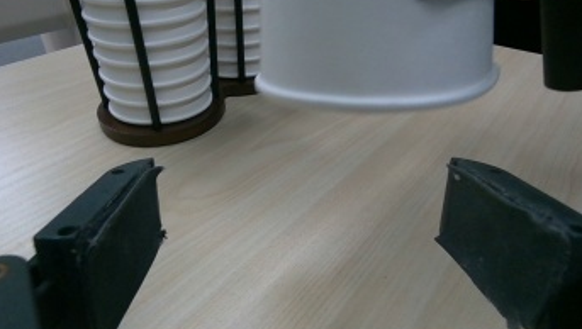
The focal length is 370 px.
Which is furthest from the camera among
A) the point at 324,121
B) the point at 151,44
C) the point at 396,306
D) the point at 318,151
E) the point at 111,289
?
the point at 324,121

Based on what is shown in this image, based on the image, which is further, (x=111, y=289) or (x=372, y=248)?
(x=372, y=248)

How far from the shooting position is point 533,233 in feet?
0.231

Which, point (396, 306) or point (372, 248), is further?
point (372, 248)

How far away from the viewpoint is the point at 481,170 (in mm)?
90

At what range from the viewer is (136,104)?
0.853 feet

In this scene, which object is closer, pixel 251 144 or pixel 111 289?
pixel 111 289

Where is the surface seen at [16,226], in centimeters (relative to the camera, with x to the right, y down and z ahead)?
(-16.1, 3.6, 20.8)

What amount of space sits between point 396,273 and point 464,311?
0.108 ft

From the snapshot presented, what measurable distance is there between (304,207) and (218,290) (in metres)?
0.073

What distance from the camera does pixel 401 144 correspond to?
281mm

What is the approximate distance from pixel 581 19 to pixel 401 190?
0.406 ft

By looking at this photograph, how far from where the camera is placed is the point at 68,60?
0.402 metres

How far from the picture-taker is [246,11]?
299 millimetres

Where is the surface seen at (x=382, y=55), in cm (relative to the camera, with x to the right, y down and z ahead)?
(2.6, -3.1, 10.3)

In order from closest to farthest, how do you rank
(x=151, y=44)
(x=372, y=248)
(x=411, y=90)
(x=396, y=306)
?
(x=411, y=90) < (x=396, y=306) < (x=372, y=248) < (x=151, y=44)

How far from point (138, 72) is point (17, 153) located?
0.115 meters

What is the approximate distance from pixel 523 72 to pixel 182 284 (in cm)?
39.2

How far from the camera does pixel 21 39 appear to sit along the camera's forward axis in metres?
1.258

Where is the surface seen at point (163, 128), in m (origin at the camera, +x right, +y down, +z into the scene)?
(-0.096, -0.028, 0.272)

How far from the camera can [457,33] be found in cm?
10.3

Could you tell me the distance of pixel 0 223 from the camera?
0.689ft
